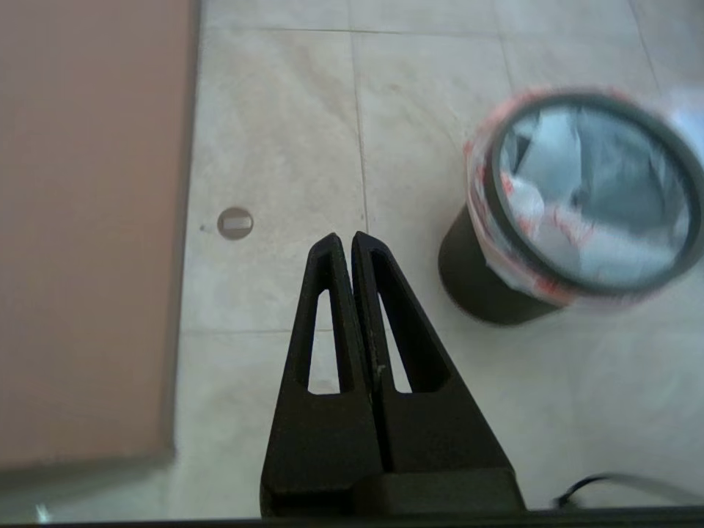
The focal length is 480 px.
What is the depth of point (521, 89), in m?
0.959
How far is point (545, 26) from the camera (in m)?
1.029
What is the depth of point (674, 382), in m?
0.737
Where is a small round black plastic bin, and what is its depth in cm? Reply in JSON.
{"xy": [504, 306], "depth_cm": 66.2}
